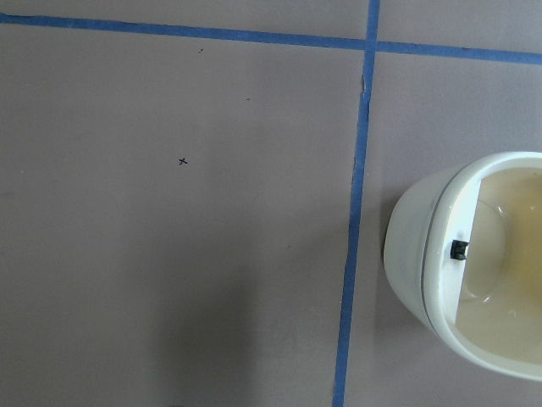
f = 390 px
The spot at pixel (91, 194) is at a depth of 376 mm.
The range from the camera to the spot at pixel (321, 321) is 367 mm.
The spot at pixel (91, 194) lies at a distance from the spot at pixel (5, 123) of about 111 mm.
